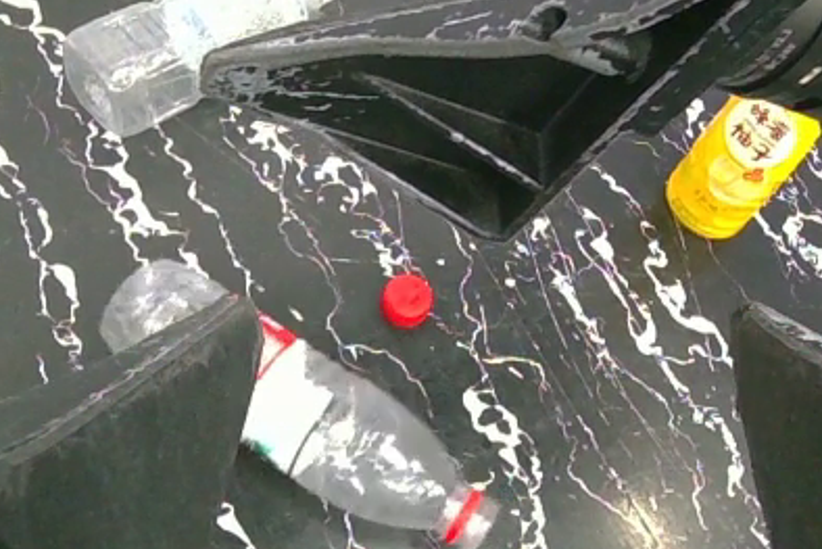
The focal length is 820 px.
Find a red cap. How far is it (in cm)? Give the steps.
Position in the image: (405, 299)
Edges: (407, 274), (407, 326)
Span in pixels = 326 - 274 = 52 px
Physical span: about 3.3 cm
Depth = focal length * physical span / span in pixels = 820 * 3.3 / 52 = 52.0 cm
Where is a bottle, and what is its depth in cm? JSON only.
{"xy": [132, 59], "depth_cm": 50.1}
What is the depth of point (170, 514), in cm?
10.8
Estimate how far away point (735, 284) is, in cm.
60.7
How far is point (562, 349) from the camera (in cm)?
53.5
